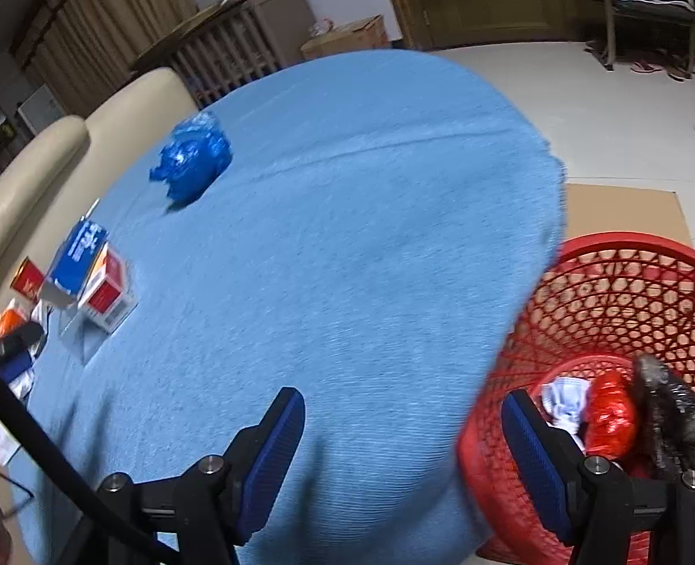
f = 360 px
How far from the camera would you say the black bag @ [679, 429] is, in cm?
The camera is 14.4 cm from the black bag @ [679, 429].
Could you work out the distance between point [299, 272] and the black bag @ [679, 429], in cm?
It's about 28.0 cm.
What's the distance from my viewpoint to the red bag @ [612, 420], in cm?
About 19.2 cm from the camera.
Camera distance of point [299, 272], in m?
That's 0.227 m.
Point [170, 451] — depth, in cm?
The camera is 18.4 cm from point [170, 451].
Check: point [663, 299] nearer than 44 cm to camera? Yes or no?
Yes
